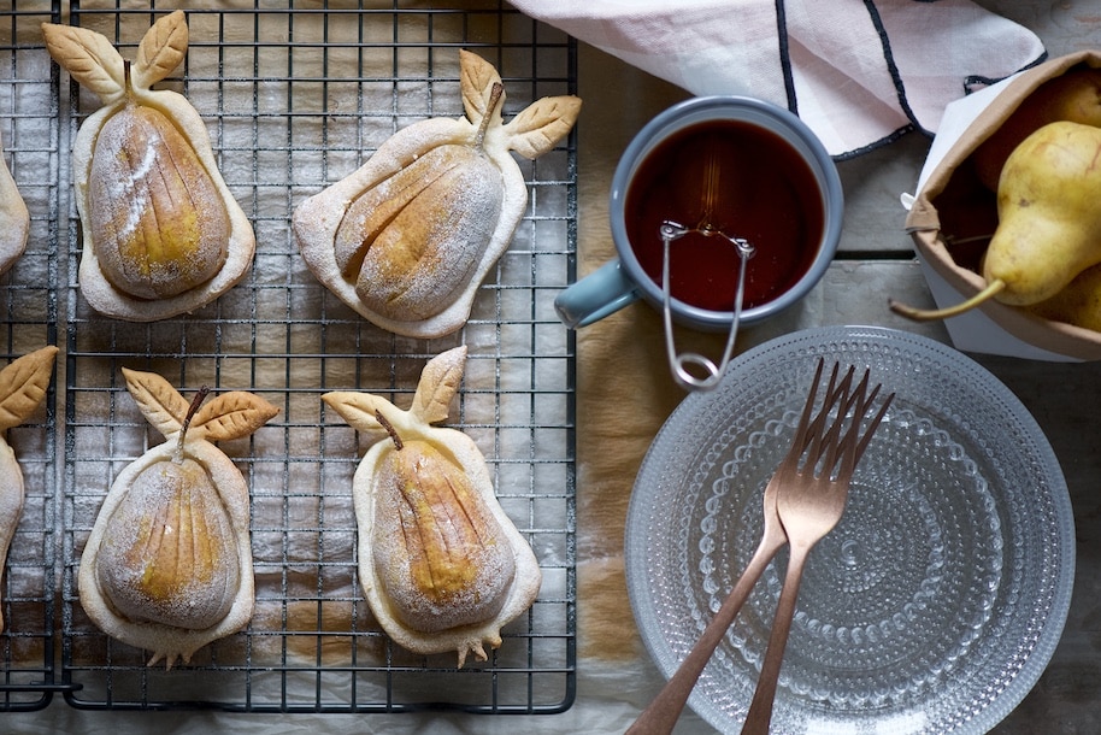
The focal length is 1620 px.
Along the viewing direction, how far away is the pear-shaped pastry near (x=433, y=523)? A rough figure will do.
61 cm
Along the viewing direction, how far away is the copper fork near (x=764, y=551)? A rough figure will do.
59 cm
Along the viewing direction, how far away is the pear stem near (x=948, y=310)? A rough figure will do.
54 cm
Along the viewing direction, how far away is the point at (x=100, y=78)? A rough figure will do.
62 cm
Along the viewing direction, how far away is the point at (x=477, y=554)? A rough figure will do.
60 cm
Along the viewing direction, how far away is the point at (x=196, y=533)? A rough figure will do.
61 cm
